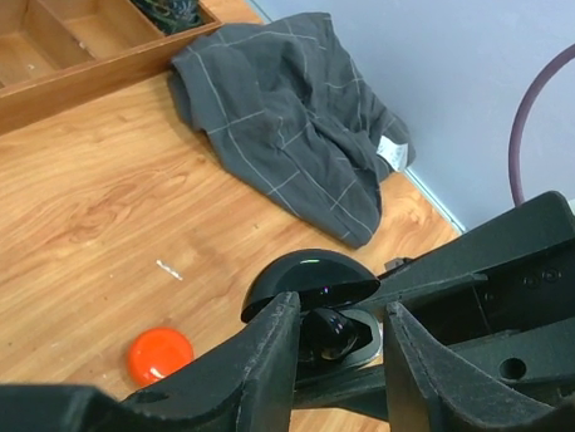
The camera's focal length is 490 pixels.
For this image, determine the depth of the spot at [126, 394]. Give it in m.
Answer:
0.362m
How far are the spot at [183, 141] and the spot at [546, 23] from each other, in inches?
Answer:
18.2in
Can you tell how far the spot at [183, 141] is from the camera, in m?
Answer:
0.524m
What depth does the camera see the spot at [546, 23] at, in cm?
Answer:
59.2cm
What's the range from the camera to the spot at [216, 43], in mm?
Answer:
537mm
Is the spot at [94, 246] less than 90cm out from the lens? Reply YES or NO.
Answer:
YES
